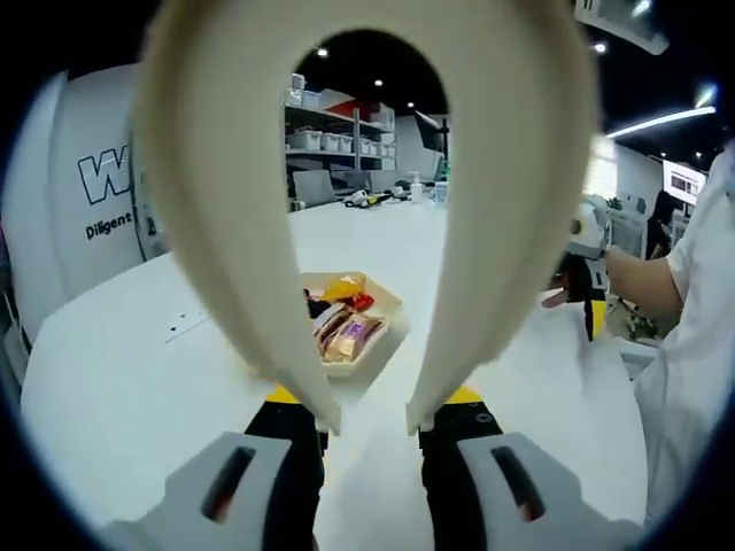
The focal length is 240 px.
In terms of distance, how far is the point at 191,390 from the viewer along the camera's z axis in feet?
0.570

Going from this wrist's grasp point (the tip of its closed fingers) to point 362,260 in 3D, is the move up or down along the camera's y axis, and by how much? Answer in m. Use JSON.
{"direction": "up", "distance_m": 0.082}

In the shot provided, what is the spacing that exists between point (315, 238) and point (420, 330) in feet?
1.592

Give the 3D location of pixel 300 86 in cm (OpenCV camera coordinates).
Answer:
(-83.3, -216.5, 207.4)

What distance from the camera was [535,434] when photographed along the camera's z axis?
0.132 metres

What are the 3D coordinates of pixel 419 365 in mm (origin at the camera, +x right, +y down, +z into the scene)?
(47, 91, 228)

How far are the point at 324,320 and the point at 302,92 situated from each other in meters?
2.974

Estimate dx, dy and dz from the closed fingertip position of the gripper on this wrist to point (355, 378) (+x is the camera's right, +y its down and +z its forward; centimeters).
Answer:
(-1.4, 4.7, 9.1)

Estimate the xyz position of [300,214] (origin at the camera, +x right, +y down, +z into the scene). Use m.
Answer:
(-0.352, -0.296, 1.119)

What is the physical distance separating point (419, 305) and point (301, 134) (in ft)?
9.468

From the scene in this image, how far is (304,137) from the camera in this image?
2.468 meters

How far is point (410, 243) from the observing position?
0.608 m

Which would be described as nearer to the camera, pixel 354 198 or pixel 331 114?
pixel 354 198

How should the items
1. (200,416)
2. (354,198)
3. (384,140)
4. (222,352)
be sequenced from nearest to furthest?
(200,416)
(222,352)
(354,198)
(384,140)

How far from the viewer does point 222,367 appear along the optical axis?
212 mm

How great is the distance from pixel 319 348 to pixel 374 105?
511.5 centimetres

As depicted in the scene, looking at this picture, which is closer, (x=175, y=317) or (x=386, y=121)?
(x=175, y=317)

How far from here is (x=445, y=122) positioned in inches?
71.39

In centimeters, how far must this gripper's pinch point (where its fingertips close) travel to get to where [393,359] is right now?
12.2

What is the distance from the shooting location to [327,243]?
0.620 metres

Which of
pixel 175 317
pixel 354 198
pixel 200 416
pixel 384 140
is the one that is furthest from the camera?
pixel 384 140

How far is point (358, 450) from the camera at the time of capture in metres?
0.144

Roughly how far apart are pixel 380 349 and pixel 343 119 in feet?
11.699

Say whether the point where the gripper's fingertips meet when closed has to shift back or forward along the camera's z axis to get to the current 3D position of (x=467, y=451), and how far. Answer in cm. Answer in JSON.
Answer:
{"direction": "back", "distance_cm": 7.4}

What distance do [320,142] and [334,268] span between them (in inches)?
110.83

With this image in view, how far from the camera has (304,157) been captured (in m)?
2.777

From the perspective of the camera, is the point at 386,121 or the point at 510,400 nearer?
the point at 510,400
